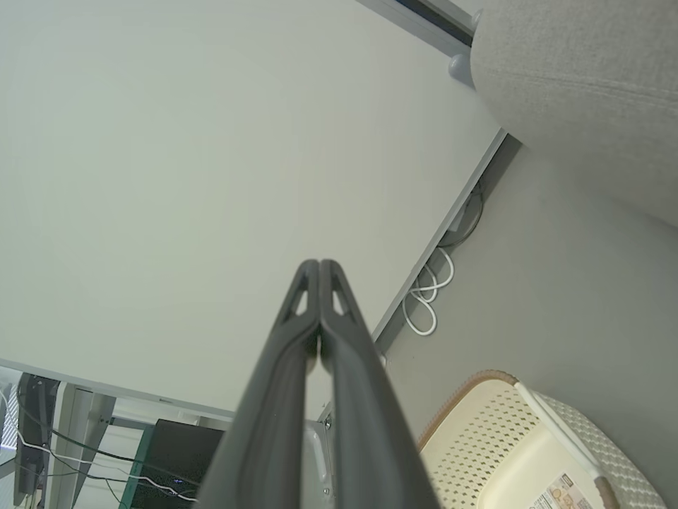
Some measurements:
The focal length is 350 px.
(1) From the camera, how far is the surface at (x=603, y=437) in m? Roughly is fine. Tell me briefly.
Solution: 0.40 m or so.
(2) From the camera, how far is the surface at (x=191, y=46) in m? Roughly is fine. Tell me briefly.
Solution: 0.53 m or so.
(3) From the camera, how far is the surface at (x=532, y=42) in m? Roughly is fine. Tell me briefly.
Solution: 0.27 m or so.
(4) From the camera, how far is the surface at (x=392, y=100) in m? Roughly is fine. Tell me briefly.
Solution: 0.62 m or so.
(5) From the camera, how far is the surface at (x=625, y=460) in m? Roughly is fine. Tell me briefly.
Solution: 0.37 m or so.
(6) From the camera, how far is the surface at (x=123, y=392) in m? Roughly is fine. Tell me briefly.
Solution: 0.81 m or so.
